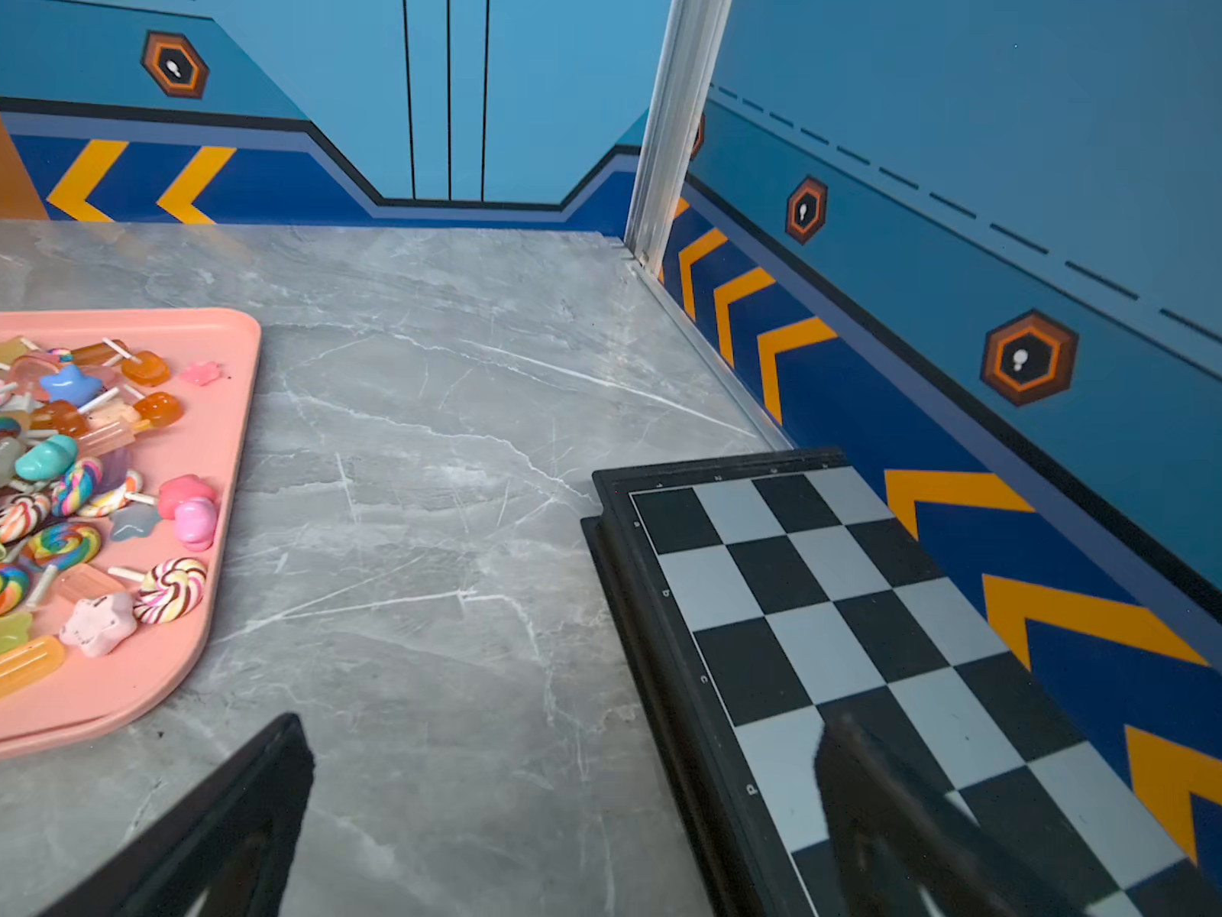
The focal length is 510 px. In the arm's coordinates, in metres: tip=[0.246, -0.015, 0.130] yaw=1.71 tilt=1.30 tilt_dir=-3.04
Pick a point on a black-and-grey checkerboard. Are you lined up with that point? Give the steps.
Black-and-grey checkerboard: at (825, 622)
Going straight down, the gripper lands at: (519, 888)
Offset right in the picture ≈ 0.125 m
Offset up in the picture ≈ 0.083 m
Picture right, in the arm's axes = (cos(yaw), sin(yaw)) = (cos(1.71), sin(1.71)) = (-0.139, 0.990)
Picture up, in the arm's axes = (-sin(yaw), cos(yaw)) = (-0.990, -0.139)
Move = offset right × picture right + offset up × picture up = 0.125 × (-0.139, 0.990) + 0.083 × (-0.990, -0.139) = (-0.100, 0.112) m
New position = tip + move = (0.246, -0.015) + (-0.100, 0.112) = (0.146, 0.097) m
Distance to move = √((-0.100)² + 0.112²) = 0.150 m
Lined up (within 0.02 m)? 0.150 ≥ 0.02, so no
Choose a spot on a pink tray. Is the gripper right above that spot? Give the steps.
Pink tray: at (101, 692)
Going straight down, the gripper lands at: (519, 888)
Offset right in the picture ≈ -0.164 m
Offset up in the picture ≈ 0.048 m
Picture right, in the arm's axes = (cos(yaw), sin(yaw)) = (cos(1.71), sin(1.71)) = (-0.139, 0.990)
Picture up, in the arm's axes = (-sin(yaw), cos(yaw)) = (-0.990, -0.139)
Move = offset right × picture right + offset up × picture up = -0.164 × (-0.139, 0.990) + 0.048 × (-0.990, -0.139) = (-0.025, -0.169) m
New position = tip + move = (0.246, -0.015) + (-0.025, -0.169) = (0.221, -0.184) m
Distance to move = √((-0.025)² + (-0.169)²) = 0.171 m
Lined up (within 0.02 m)? 0.171 ≥ 0.02, so no
